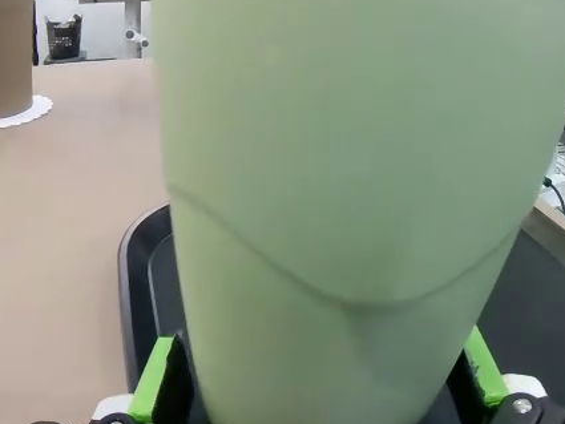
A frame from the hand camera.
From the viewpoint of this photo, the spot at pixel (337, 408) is 10 centimeters away.
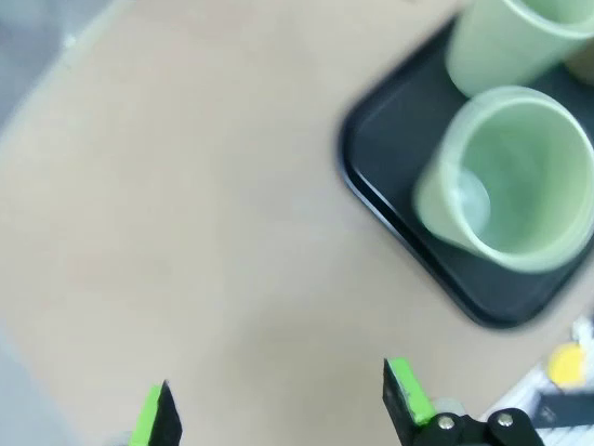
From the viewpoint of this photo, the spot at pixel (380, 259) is 33 centimeters away.
